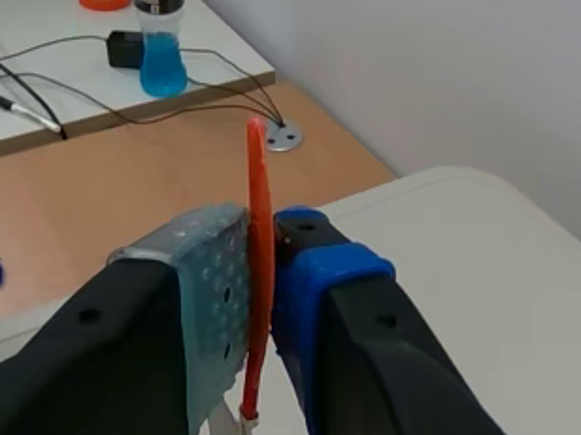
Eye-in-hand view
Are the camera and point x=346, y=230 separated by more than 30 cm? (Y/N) Y
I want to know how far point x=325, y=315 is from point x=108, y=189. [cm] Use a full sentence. Measured point to point, point x=325, y=315 and point x=108, y=189 are 88.1 cm apart.
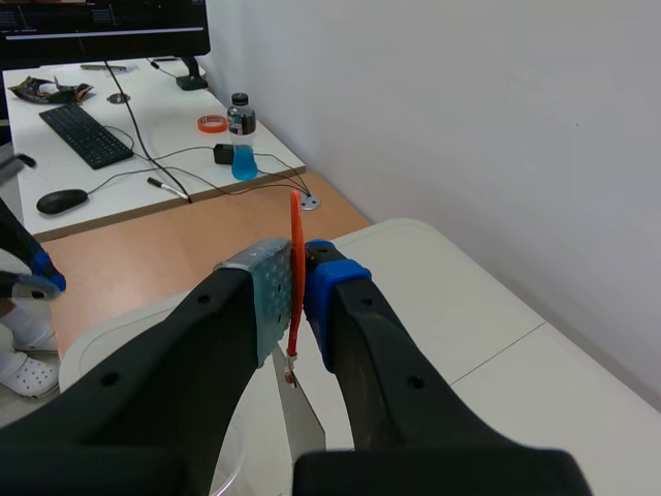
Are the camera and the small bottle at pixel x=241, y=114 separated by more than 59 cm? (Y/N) Y
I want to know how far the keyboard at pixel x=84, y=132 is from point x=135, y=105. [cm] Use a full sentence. Measured point to point, the keyboard at pixel x=84, y=132 and point x=135, y=105 are 23.8 cm apart.
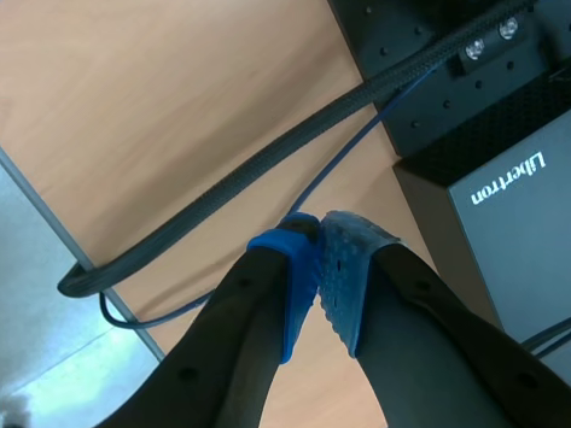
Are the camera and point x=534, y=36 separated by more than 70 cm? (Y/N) N
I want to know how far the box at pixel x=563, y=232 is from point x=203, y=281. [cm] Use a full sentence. Measured point to point, the box at pixel x=563, y=232 and point x=203, y=281 are 26.8 cm apart.
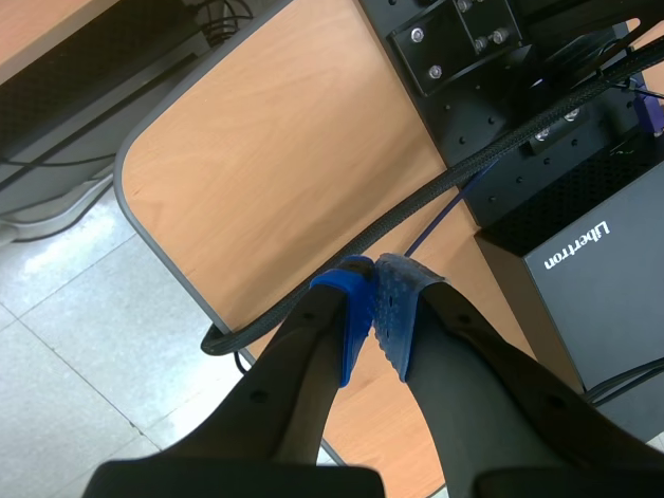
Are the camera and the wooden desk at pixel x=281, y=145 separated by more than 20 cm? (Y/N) Y
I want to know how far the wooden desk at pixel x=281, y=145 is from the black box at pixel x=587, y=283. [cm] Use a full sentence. Measured point to point, the wooden desk at pixel x=281, y=145 and the black box at pixel x=587, y=283 are 27.0 cm apart.
